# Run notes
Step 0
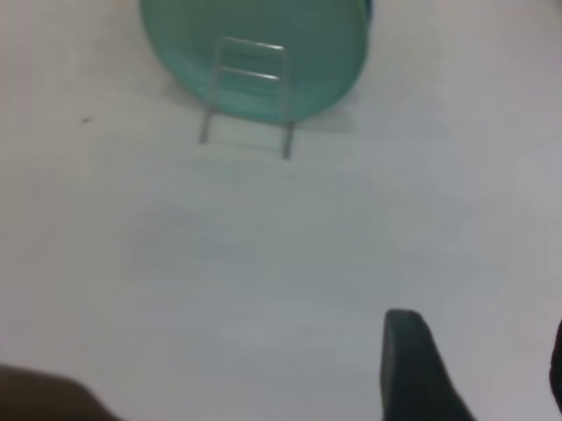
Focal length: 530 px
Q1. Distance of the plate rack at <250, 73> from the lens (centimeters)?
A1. 51.5

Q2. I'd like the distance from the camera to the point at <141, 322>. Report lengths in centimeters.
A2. 43.6

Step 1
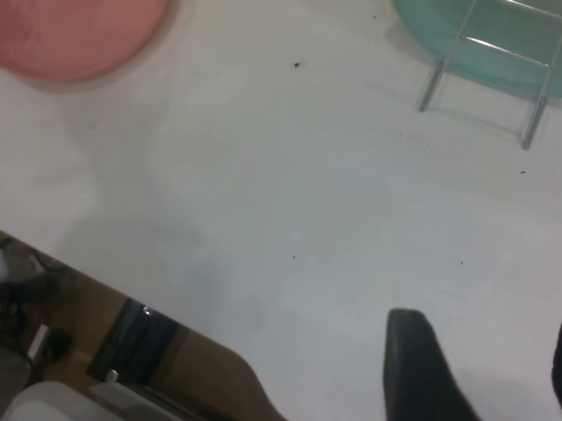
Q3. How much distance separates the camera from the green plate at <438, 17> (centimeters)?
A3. 42.0

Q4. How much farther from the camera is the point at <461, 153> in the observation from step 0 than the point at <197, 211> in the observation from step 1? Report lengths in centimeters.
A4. 9.9

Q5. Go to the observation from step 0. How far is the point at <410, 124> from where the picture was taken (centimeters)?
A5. 56.3

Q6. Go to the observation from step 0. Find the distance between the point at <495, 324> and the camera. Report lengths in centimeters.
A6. 45.8

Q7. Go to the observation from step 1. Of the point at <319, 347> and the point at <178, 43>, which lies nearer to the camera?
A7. point at <319, 347>

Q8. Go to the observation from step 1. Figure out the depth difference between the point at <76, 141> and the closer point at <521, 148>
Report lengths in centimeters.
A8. 7.0

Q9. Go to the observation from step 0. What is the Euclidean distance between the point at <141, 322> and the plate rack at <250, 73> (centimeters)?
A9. 25.2

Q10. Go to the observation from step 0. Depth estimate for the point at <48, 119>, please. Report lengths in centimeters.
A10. 52.8

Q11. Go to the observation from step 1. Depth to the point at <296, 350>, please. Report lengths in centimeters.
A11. 40.3

